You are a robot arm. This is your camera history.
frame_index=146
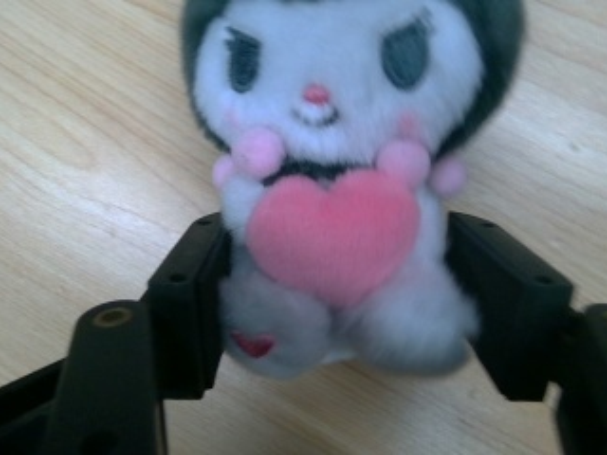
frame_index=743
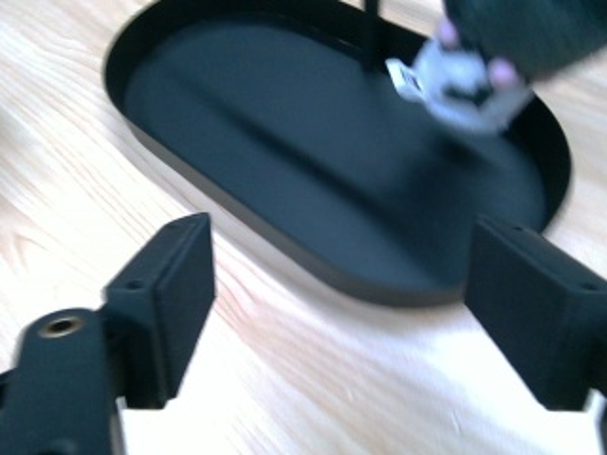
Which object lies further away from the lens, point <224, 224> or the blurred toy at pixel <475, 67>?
point <224, 224>
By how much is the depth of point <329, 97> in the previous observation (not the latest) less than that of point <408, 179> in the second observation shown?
0.157 metres
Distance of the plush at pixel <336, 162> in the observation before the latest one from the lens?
~0.079 metres
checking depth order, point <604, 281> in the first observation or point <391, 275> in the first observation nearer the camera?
point <391, 275> in the first observation
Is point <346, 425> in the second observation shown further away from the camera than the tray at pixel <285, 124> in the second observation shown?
no
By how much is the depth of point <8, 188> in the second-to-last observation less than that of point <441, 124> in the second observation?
0.122 metres
